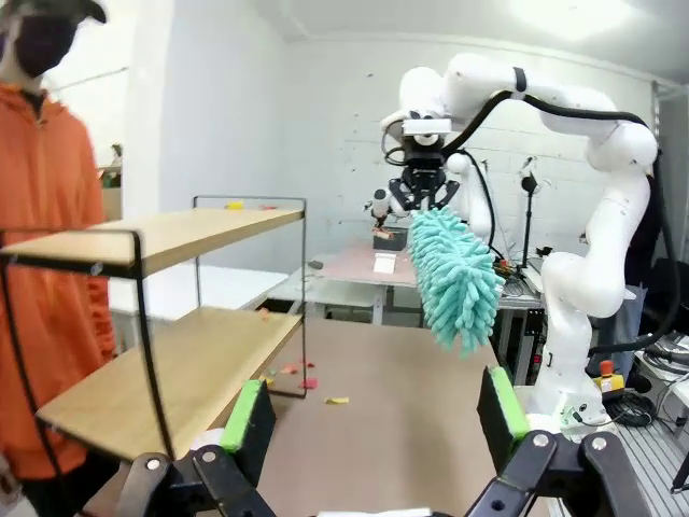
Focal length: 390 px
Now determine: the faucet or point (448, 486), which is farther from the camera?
not in view

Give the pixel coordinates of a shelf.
(163, 357)

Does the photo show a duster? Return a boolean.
true

